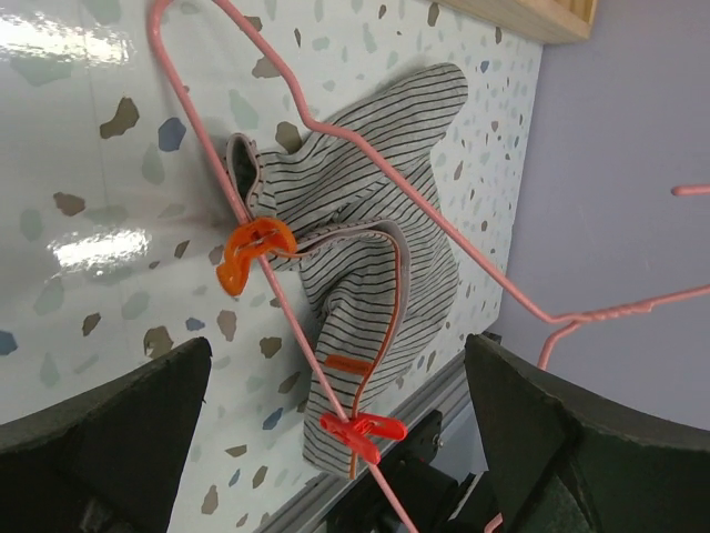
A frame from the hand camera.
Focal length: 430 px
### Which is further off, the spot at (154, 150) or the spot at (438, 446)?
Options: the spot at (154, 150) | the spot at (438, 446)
the spot at (438, 446)

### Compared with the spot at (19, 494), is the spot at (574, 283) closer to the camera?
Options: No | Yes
No

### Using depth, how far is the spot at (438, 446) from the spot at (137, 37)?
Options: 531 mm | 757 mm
531 mm

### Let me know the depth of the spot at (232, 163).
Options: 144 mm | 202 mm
202 mm

